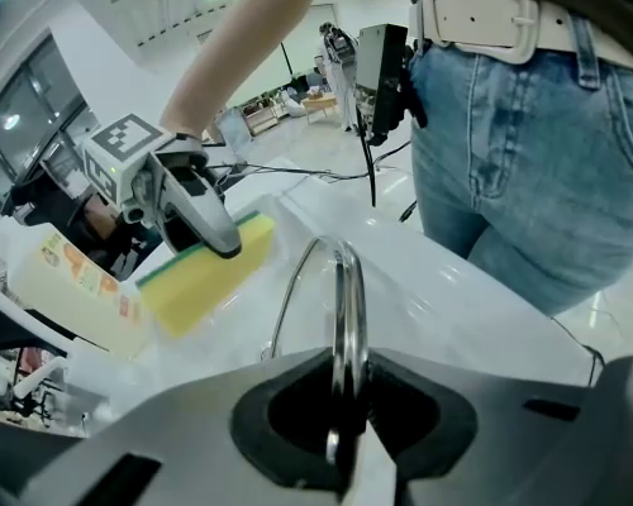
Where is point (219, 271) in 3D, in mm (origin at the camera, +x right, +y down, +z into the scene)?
(-84, 16, 160)

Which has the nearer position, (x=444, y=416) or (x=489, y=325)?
(x=444, y=416)

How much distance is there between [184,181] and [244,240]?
7.8 centimetres

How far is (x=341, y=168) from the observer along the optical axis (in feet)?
5.45

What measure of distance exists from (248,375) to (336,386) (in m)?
0.04

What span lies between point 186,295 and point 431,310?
0.705 ft

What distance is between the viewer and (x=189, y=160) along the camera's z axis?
0.16 meters

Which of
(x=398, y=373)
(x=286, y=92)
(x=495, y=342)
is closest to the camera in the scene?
(x=398, y=373)

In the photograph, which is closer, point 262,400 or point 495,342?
point 262,400

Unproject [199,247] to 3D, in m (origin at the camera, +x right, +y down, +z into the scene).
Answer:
(-0.100, -0.005, 0.154)

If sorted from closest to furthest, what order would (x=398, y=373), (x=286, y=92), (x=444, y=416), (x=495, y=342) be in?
(x=444, y=416) → (x=398, y=373) → (x=495, y=342) → (x=286, y=92)

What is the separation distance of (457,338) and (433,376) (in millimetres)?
123

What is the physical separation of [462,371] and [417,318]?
0.392 feet

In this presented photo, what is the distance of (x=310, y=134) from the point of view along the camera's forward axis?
2.33m

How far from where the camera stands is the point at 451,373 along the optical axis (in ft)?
0.18

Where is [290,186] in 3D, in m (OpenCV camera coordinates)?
(-0.048, -0.119, 0.334)

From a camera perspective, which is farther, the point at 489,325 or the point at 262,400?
the point at 489,325

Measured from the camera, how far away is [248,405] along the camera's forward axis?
0.160 ft

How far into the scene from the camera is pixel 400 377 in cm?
6.1

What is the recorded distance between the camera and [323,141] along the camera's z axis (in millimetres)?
2104

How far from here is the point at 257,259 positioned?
0.646 feet

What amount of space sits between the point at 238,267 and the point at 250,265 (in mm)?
15

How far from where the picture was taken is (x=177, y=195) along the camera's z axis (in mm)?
145
